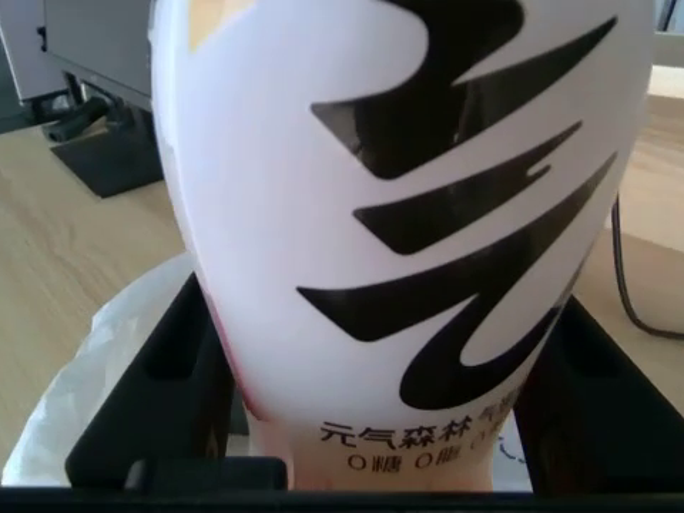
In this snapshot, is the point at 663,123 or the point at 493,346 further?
the point at 663,123

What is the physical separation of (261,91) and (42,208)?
22.51 inches

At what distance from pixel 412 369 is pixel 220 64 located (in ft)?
0.16

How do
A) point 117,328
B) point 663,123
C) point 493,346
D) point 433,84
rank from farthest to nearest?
point 663,123 → point 117,328 → point 493,346 → point 433,84

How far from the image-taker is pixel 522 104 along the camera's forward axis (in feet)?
0.17

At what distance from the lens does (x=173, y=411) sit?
73mm

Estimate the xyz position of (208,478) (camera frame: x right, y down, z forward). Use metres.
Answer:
(-0.017, 0.029, 0.060)

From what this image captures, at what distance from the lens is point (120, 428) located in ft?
0.23

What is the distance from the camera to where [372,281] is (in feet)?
0.20

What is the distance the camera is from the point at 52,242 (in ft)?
1.49

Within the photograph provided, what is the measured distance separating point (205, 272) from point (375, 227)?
0.03 m

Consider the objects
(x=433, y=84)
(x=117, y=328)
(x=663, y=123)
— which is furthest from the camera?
(x=663, y=123)

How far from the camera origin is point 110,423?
7.0cm

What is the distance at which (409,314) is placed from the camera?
64mm

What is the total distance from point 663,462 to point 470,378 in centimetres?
2.8

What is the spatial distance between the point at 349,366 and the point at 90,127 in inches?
30.82

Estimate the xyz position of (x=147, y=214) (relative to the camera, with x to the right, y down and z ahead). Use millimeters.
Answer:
(-215, -47, 508)

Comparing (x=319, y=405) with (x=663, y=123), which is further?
(x=663, y=123)

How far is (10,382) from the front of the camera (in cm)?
30.9

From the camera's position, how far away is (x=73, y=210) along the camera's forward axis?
512 mm

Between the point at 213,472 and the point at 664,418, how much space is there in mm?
68

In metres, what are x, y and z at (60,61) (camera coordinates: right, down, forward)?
(-0.407, -0.282, 0.657)

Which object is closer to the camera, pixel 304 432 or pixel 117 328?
pixel 304 432
